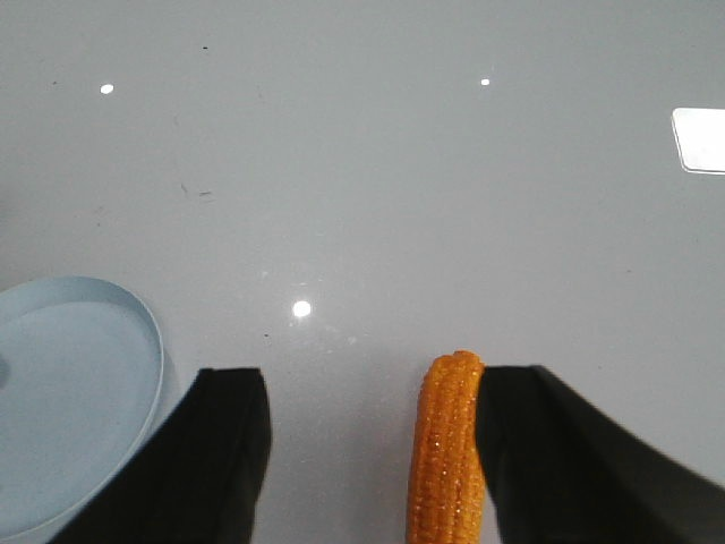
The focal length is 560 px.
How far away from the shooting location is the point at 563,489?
0.274 ft

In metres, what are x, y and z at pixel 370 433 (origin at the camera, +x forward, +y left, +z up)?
(0.361, -0.008, -0.113)

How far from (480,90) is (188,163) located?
0.956 ft

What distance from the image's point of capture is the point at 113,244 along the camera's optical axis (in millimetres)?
471

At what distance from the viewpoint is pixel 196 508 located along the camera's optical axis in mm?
77

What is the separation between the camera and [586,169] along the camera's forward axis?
481 mm

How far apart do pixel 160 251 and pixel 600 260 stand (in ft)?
1.149

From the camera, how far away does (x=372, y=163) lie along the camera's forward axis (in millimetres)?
504

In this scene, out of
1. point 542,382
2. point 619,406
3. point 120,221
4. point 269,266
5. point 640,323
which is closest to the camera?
point 542,382

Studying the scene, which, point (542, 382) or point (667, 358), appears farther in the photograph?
point (667, 358)

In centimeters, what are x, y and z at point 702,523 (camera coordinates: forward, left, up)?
(6.7, -4.1, -3.2)

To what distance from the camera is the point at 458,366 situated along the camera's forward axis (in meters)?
0.339

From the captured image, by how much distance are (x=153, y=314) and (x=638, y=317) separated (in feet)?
1.162

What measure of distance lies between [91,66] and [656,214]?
58.8 cm

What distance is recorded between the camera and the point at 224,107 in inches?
22.29

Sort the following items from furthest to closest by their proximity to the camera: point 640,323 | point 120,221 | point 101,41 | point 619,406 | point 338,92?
point 101,41
point 338,92
point 120,221
point 640,323
point 619,406

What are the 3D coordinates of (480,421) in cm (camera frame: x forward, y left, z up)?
(11.0, -2.4, -3.2)

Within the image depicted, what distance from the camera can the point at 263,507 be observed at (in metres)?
0.338

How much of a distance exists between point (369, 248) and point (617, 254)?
190mm

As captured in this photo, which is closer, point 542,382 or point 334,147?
point 542,382

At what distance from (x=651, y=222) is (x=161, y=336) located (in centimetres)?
38.8

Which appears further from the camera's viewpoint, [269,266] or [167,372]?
[269,266]

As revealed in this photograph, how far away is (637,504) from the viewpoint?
0.235 ft
